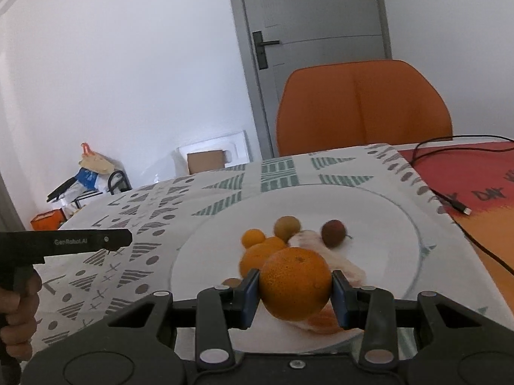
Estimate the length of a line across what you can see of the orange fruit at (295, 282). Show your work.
Physical size ≈ 3.3 cm
Opposite edges: (295, 247), (295, 320)
Size in pixels = 320 - 247 = 73 px
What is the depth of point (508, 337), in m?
0.05
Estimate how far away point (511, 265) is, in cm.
19.9
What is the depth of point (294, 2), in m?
1.27
